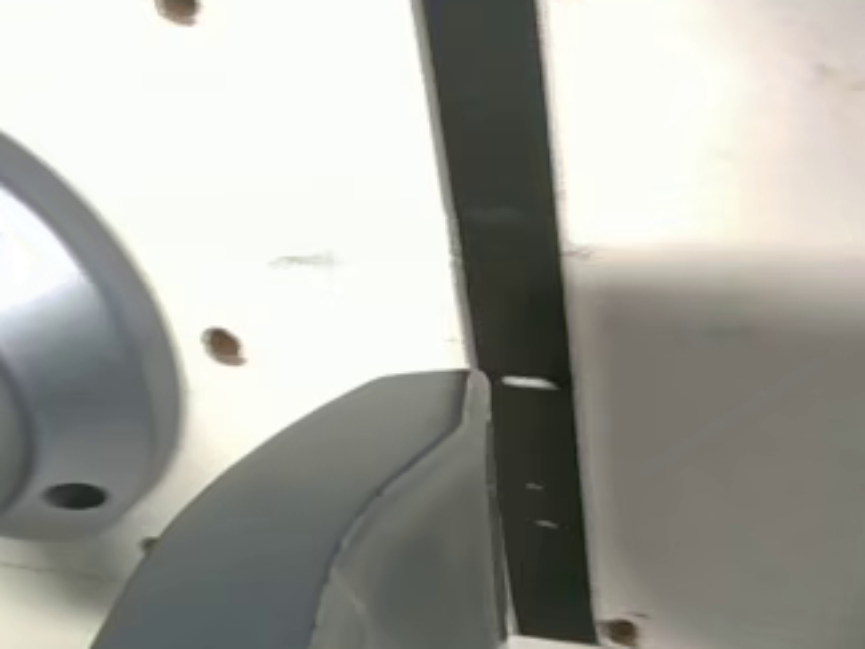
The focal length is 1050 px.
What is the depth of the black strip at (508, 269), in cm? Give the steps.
Real span ≈ 1.9 cm
Edges: (456, 274), (563, 265)
Apparent span = sqrt((563 - 456)^2 + (274 - 265)^2) = 107 px
Distance from the camera = focal length * real span / apparent span = 1050 * 1.9 / 107 = 18.6 cm
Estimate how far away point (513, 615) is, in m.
0.235
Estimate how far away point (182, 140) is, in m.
0.184
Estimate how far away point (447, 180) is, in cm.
17.4
